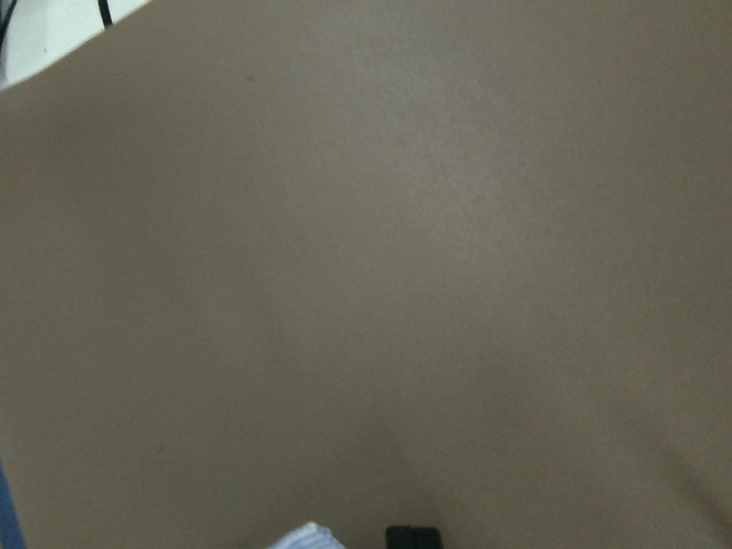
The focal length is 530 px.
1. Less than 5.7 in between the lens and the spot at (104, 74)? (yes/no)
No.
2. Let me know the depth of the spot at (479, 166).
~9.0 in.
3. How far apart, point to point, are the spot at (116, 527) and the spot at (498, 174)?
~8.5 in.
4. Can you tell me whether the spot at (551, 31) or the spot at (515, 404) is closer to the camera?
The spot at (515, 404).
